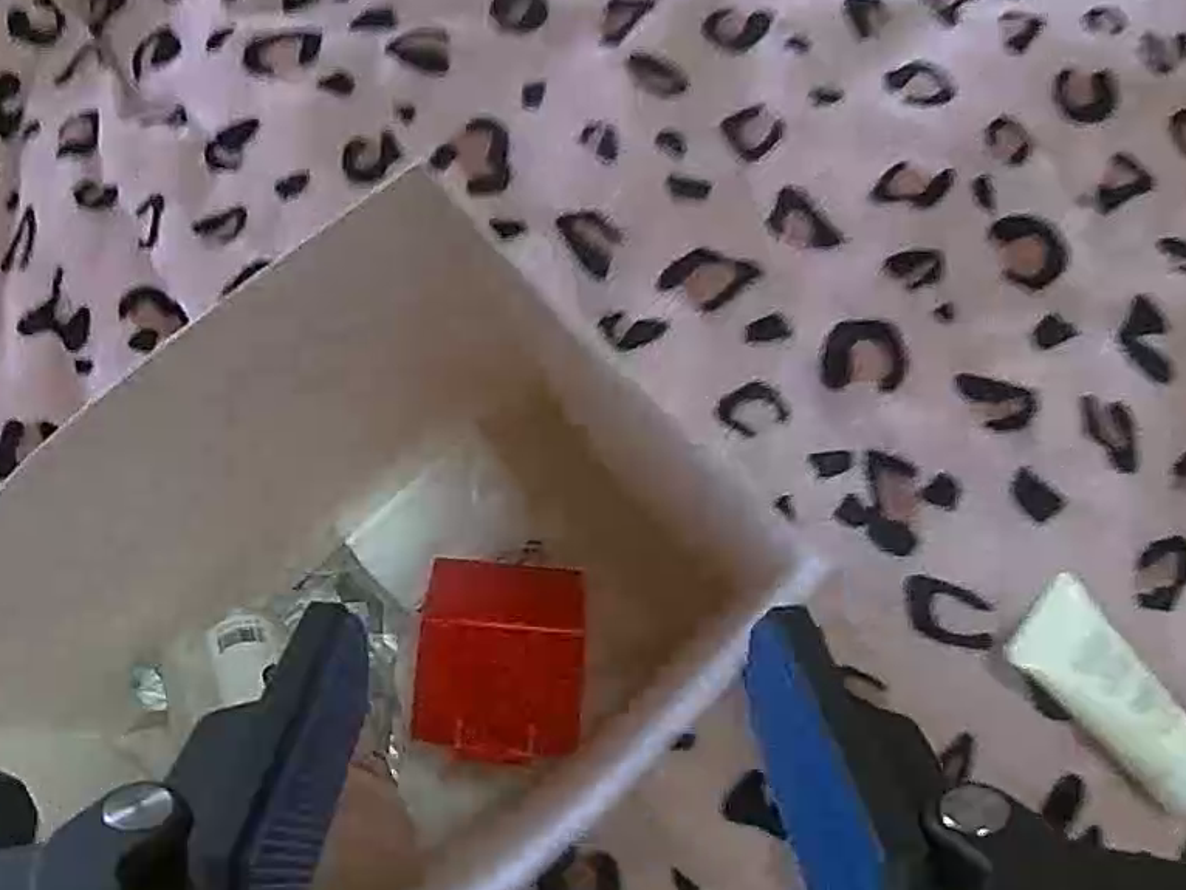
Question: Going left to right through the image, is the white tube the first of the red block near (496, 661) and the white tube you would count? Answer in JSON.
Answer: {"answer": "no"}

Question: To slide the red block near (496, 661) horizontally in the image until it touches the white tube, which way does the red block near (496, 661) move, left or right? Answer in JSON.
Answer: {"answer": "right"}

